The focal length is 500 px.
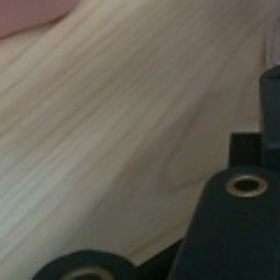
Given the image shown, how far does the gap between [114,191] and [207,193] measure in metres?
0.069

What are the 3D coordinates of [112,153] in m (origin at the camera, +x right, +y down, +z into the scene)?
(-0.007, 0.003, 0.141)

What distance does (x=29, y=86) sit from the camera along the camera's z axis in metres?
0.148

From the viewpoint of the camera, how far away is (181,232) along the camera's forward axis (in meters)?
0.135

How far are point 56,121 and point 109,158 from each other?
18mm

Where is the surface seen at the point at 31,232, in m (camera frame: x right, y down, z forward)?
(-0.026, 0.023, 0.138)

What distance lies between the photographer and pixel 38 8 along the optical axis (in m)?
0.142

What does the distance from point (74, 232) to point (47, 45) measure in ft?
0.174

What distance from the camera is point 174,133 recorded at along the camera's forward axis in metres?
0.141

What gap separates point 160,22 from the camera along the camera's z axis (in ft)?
0.491

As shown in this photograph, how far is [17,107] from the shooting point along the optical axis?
0.146m

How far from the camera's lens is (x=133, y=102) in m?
0.144

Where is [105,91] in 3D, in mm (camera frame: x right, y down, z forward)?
(-9, -14, 145)

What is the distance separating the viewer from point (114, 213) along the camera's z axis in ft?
0.449

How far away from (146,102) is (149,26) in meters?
0.024

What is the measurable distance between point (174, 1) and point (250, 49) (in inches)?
1.09

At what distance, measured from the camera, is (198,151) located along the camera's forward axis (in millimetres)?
139
